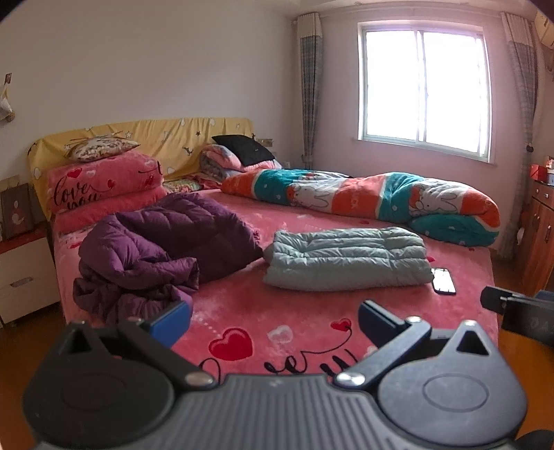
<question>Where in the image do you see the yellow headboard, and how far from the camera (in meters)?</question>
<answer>(156, 138), 1.56 m</answer>
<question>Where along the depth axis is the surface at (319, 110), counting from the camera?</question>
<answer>2.36 m.</answer>
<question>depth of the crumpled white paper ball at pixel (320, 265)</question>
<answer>No crumpled white paper ball in view, so I can't say.</answer>
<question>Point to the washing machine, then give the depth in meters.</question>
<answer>No washing machine in view, so I can't say.</answer>
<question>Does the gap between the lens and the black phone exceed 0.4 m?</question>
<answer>Yes.</answer>
